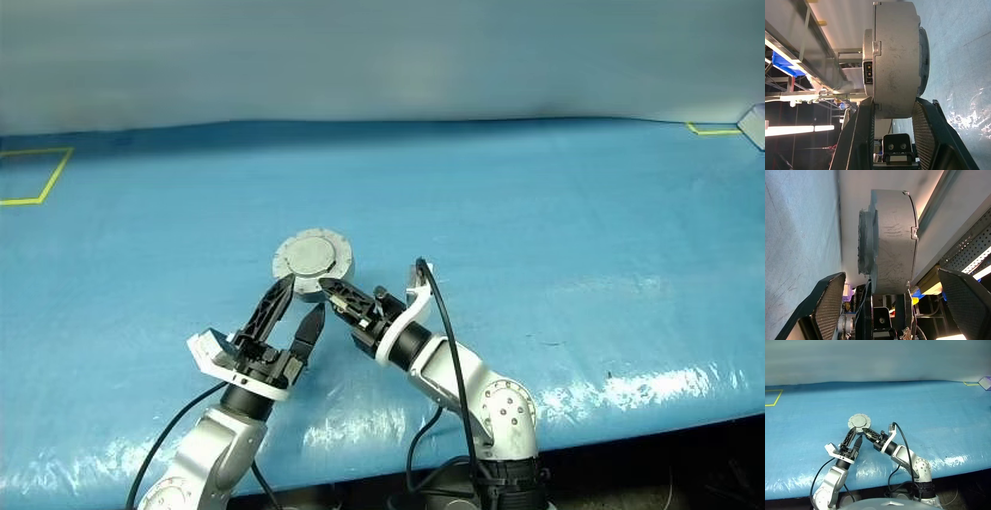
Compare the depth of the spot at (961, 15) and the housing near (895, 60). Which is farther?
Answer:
The spot at (961, 15)
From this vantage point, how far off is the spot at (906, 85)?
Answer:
Roughly 8.0 centimeters
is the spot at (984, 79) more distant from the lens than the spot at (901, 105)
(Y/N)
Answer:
Y
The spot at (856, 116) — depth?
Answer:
Roughly 7.1 centimeters
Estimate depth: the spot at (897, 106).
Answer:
Roughly 8.6 centimeters
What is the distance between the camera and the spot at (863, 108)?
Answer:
Roughly 7.7 centimeters
